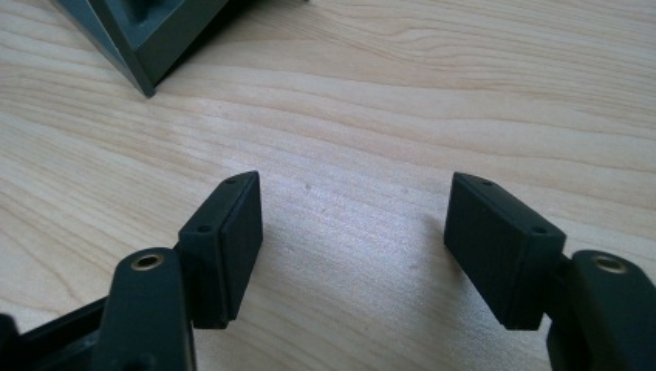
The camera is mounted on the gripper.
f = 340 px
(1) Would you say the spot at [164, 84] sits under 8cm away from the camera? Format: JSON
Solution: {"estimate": false}
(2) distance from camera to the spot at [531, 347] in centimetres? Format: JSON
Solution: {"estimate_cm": 9.1}
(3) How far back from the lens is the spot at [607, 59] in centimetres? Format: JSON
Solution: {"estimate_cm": 14.8}
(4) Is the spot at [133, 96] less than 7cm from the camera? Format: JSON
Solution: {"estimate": false}
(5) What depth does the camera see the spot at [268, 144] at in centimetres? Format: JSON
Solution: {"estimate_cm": 12.4}
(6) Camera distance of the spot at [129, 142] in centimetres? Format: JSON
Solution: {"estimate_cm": 12.4}
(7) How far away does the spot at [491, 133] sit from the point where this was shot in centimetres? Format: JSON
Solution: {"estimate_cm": 12.7}
